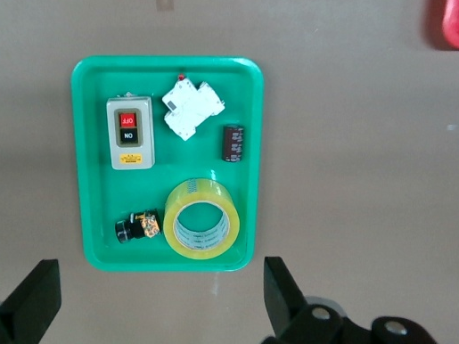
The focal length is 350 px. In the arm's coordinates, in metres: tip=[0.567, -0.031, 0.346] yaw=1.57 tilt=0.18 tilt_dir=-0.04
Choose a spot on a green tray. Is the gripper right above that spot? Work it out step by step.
Green tray: pixel (112, 192)
Going straight down, the gripper lands at: (179, 116)
Error right in the image ≈ -0.108 m
Error up in the image ≈ -0.127 m
Image right, in the arm's axes = (cos(yaw), sin(yaw)) = (cos(1.57), sin(1.57)) = (0.001, 1.000)
Image up, in the arm's axes = (-sin(yaw), cos(yaw)) = (-1.000, 0.001)
Move = error right × image right + error up × image up = -0.108 × (0.001, 1.000) + (-0.127) × (-1.000, 0.001) = (0.127, -0.108) m
Goal = tip + move = (0.567, -0.031) + (0.127, -0.108) = (0.694, -0.139) m
Distance to move = √(0.127² + (-0.108)²) = 0.167 m
Lined up (within 0.02 m)? 0.167 ≥ 0.02, so no
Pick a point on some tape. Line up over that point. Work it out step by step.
Tape: pixel (195, 245)
Going straight down, the gripper lands at: (179, 116)
Error right in the image ≈ 0.019 m
Error up in the image ≈ -0.198 m
Image right, in the arm's axes = (cos(yaw), sin(yaw)) = (cos(1.57), sin(1.57)) = (0.001, 1.000)
Image up, in the arm's axes = (-sin(yaw), cos(yaw)) = (-1.000, 0.001)
Move = error right × image right + error up × image up = 0.019 × (0.001, 1.000) + (-0.198) × (-1.000, 0.001) = (0.198, 0.019) m
Goal = tip + move = (0.567, -0.031) + (0.198, 0.019) = (0.765, -0.012) m
Distance to move = √(0.198² + 0.019²) = 0.199 m
Already lined up (within 0.02 m)? 0.199 ≥ 0.02, so no
